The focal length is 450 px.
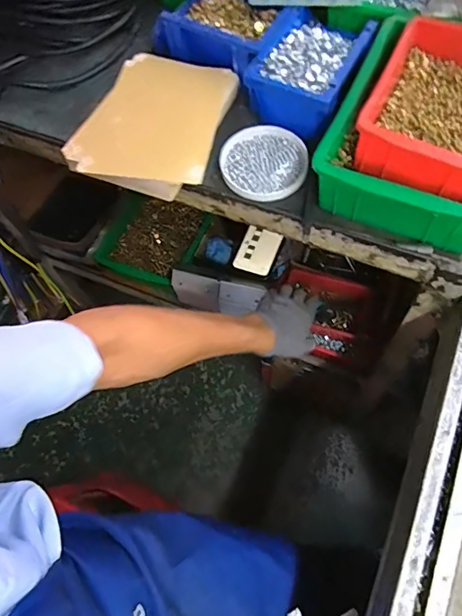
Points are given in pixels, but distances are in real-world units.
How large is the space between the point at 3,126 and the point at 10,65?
0.079 m

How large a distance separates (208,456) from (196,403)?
0.138 m

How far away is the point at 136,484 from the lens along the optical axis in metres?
1.100

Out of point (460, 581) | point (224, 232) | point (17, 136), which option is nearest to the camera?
point (460, 581)

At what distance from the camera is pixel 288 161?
516 millimetres

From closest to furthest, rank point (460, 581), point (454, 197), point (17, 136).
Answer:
point (460, 581), point (454, 197), point (17, 136)

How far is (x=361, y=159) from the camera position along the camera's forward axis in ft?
1.400

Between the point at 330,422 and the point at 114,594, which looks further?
the point at 330,422

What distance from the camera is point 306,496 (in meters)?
1.098

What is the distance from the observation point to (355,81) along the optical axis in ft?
1.514

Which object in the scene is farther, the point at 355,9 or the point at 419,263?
the point at 355,9

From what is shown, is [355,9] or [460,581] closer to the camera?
[460,581]

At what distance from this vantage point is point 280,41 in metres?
0.500

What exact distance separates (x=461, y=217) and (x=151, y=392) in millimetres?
962

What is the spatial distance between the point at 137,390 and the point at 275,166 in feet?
2.800

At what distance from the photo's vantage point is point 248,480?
3.499 feet

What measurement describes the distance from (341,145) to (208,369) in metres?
0.842

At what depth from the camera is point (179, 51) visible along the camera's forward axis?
0.559 meters

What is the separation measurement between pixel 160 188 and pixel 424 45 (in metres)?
0.331

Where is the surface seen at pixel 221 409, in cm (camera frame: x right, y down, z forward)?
(-2.4, 26.3, 116.4)

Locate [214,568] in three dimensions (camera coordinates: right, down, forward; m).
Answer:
(-0.018, 0.292, 0.504)

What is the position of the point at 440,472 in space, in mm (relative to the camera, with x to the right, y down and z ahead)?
(181, 142, 380)

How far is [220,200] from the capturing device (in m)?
0.509
